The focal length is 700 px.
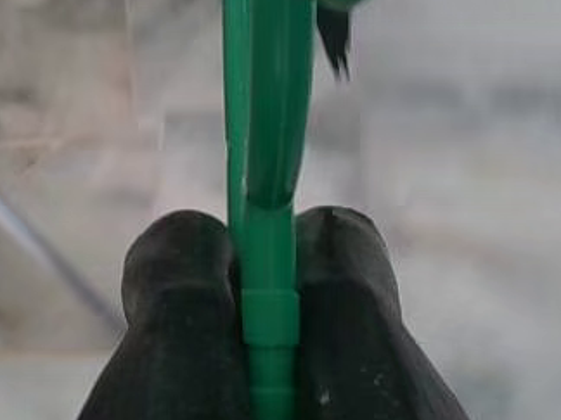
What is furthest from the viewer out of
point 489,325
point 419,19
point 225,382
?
point 419,19

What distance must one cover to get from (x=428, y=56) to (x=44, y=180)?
1.763 ft

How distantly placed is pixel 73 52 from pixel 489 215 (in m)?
0.624

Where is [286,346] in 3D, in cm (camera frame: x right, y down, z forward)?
(0.0, 1.4, 7.1)

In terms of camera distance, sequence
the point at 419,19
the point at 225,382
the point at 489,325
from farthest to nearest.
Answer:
1. the point at 419,19
2. the point at 489,325
3. the point at 225,382

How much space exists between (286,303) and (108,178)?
34.52 inches

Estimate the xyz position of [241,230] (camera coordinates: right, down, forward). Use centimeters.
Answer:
(-0.5, 0.3, 8.4)

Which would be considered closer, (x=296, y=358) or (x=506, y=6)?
(x=296, y=358)

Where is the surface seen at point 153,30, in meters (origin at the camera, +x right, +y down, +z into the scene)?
(-0.187, -0.264, 1.008)

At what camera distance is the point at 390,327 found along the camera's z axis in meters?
0.071

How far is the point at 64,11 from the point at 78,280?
50.8 cm

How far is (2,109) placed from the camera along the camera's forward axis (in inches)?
39.06

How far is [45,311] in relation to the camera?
84.7 centimetres

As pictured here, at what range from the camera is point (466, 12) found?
3.089 feet

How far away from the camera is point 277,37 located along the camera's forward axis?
67 mm

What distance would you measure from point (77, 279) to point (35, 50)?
45.5 cm

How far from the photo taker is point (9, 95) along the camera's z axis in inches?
39.43

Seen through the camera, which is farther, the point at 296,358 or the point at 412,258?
the point at 412,258

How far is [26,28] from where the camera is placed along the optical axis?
1.050m

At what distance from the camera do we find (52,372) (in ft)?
2.670

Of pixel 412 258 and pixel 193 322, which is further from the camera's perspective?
pixel 412 258

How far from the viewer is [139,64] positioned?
986 millimetres
